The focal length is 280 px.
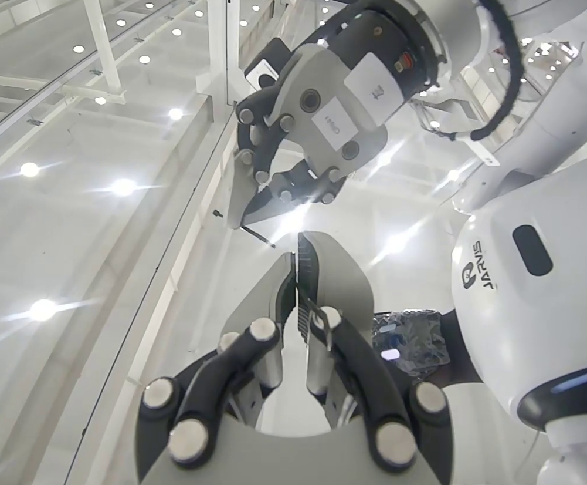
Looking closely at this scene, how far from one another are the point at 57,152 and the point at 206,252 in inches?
97.93

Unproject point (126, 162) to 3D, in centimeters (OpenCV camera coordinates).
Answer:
(-231.5, -112.7, 383.3)

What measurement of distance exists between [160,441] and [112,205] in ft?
13.958

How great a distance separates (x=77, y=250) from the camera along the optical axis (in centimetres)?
327.2

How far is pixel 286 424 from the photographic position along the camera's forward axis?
2.900 meters

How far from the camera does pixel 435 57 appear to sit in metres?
0.151

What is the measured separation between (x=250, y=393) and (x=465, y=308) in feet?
1.264

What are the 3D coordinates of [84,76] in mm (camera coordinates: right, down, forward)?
(-2869, -2302, 3654)

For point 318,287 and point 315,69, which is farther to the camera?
point 315,69

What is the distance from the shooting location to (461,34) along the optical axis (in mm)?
144

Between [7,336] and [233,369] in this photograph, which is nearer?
[233,369]

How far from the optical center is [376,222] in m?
4.215

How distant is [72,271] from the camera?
10.409ft

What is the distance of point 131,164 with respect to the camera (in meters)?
3.842

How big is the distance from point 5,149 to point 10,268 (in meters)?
1.456

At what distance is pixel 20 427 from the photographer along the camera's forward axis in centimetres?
273.4
